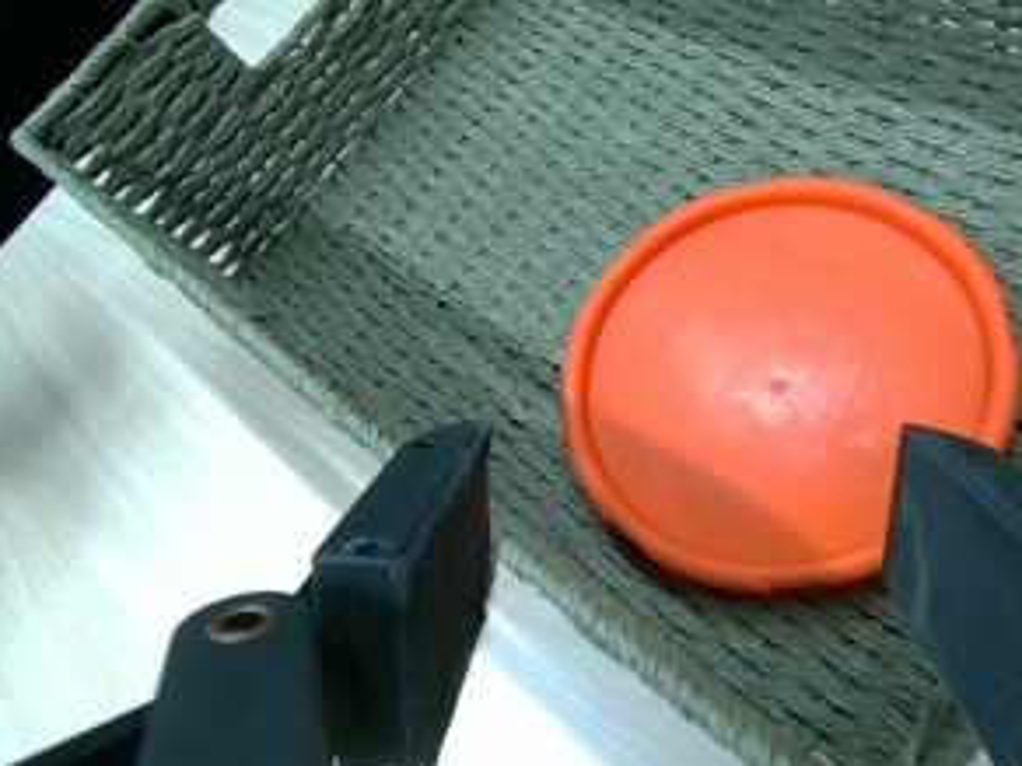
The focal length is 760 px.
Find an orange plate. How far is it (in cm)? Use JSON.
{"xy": [792, 327], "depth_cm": 25.9}
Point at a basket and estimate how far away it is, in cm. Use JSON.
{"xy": [386, 190], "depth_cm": 38.5}
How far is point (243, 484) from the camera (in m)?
0.350
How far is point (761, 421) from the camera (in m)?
0.252
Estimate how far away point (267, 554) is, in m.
0.329
